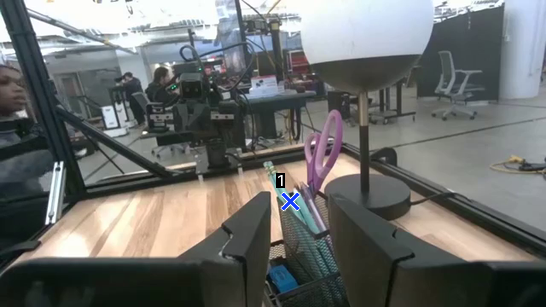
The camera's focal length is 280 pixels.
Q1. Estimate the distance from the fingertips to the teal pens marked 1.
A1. Right now, the teal pens marked 1 is 22.4 cm from the gripper tips.

